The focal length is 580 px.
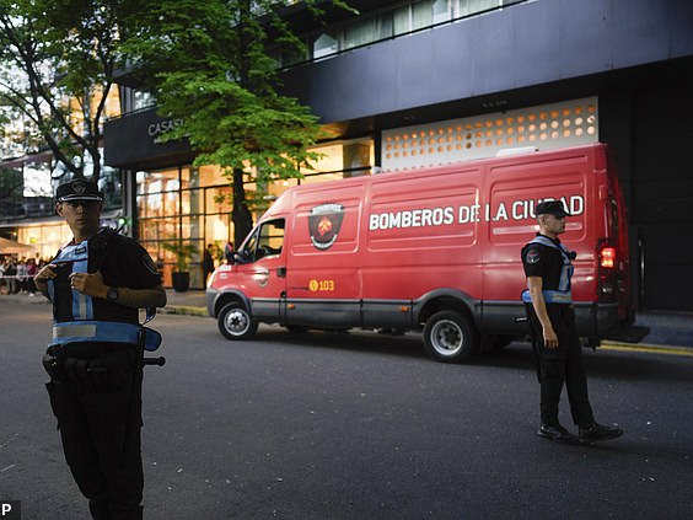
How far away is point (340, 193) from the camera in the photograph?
9129mm

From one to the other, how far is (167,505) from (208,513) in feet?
0.91

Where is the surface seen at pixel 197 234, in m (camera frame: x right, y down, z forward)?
(-6.03, -1.04, 23.62)

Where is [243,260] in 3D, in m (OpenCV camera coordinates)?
(-1.79, 0.00, 10.22)

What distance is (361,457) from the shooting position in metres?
4.10

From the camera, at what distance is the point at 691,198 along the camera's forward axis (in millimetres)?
12661

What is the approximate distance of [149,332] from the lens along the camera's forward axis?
277cm

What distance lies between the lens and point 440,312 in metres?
7.97

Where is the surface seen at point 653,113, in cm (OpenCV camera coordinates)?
(697, -333, 1307)

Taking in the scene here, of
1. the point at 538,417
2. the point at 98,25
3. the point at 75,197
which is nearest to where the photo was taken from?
the point at 75,197

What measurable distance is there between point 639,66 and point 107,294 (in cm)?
1242

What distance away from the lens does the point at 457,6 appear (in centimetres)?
1581

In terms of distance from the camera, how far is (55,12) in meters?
16.4

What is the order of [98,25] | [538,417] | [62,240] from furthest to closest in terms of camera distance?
1. [62,240]
2. [98,25]
3. [538,417]

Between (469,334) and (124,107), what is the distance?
76.1ft

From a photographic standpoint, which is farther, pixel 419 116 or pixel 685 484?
pixel 419 116

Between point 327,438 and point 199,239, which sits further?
point 199,239

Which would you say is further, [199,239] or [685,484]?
[199,239]

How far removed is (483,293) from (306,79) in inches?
470

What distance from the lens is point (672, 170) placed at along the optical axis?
1289 centimetres

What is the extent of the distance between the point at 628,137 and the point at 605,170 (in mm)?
7417

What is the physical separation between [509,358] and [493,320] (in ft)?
3.56

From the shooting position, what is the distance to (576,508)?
323 centimetres
